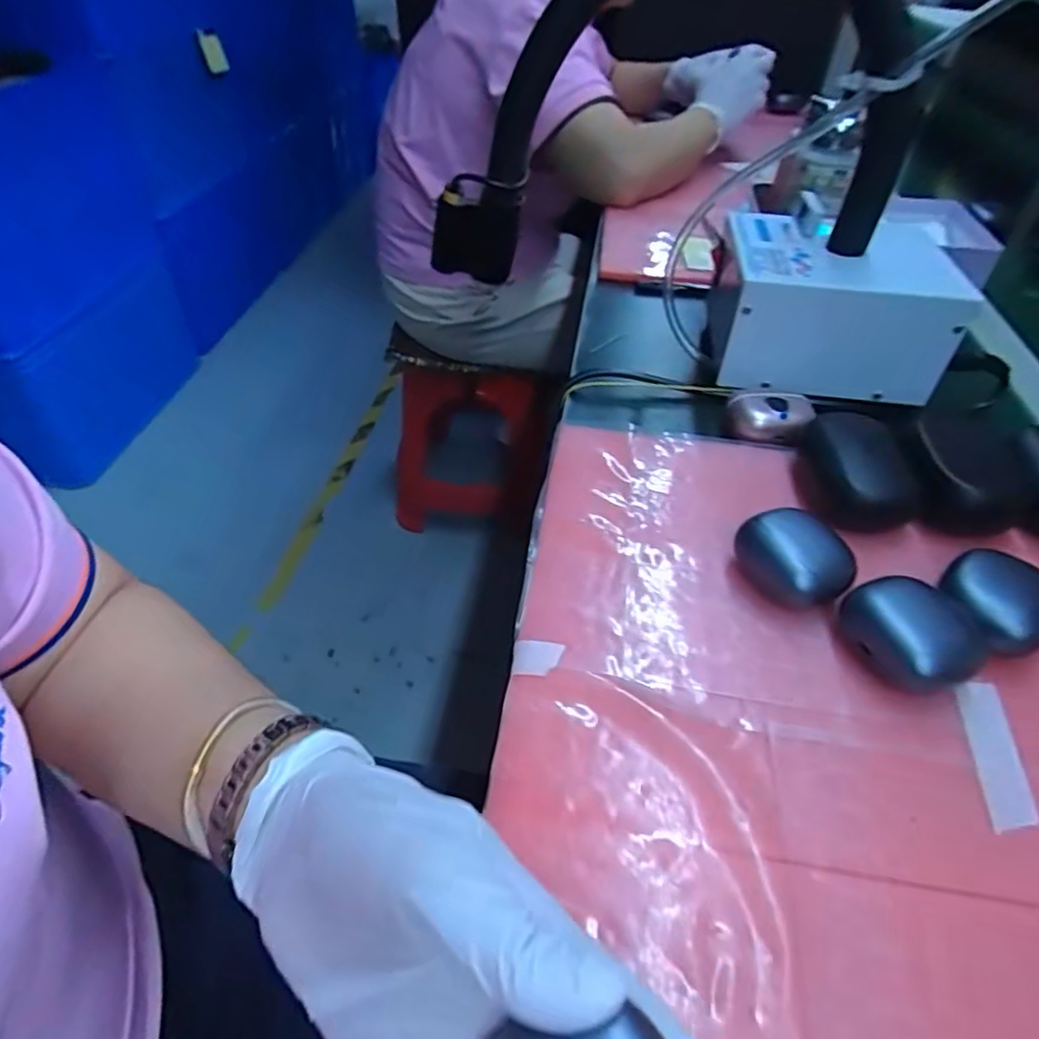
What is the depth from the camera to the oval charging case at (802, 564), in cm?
33.2
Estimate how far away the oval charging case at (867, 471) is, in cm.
37.9
